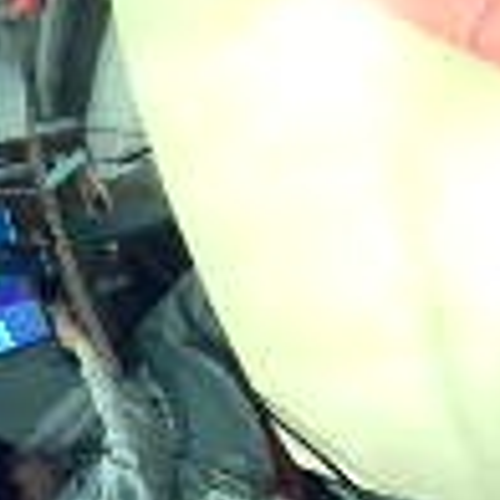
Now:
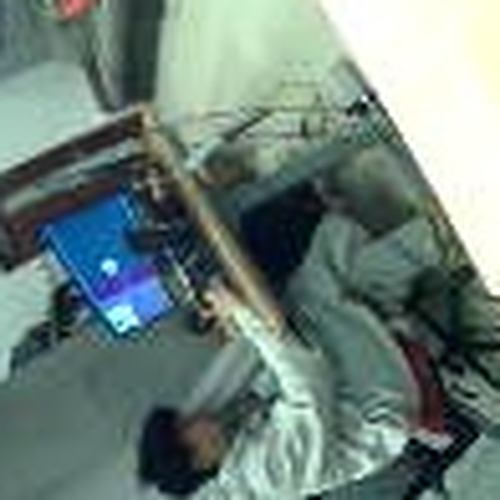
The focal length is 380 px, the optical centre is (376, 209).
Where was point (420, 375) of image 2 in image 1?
[274, 439]
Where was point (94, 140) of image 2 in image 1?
[18, 149]
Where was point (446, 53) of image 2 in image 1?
[171, 52]
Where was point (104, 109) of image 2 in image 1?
[34, 118]
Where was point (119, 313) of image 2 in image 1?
out of view
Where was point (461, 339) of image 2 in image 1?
hidden
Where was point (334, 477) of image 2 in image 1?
out of view
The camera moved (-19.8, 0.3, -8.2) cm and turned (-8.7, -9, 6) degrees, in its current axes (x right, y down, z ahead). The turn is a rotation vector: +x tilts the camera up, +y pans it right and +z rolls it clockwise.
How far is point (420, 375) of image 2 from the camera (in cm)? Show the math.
In image 1: (274, 439)
Lens distortion: too large to triangulate
Estimated depth ≈ 119.2 cm
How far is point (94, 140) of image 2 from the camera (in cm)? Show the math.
In image 1: (18, 149)
Lens distortion: too large to triangulate
Estimated depth ≈ 333.6 cm
